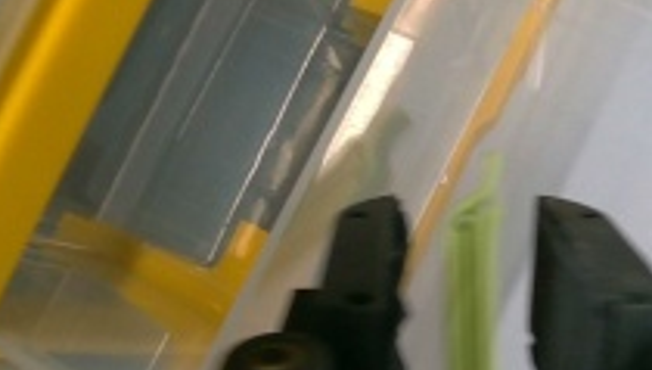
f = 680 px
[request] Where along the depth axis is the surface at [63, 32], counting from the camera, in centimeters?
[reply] It's roughly 8.6 cm from the lens.
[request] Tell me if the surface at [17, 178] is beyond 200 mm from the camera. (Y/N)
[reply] N
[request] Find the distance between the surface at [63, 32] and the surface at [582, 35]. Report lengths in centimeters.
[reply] 24.3 cm
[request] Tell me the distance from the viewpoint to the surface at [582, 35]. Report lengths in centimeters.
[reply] Maybe 28.0 cm.
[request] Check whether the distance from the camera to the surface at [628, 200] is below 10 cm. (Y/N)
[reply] N
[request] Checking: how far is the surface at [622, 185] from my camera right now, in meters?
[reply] Estimated at 0.260 m.
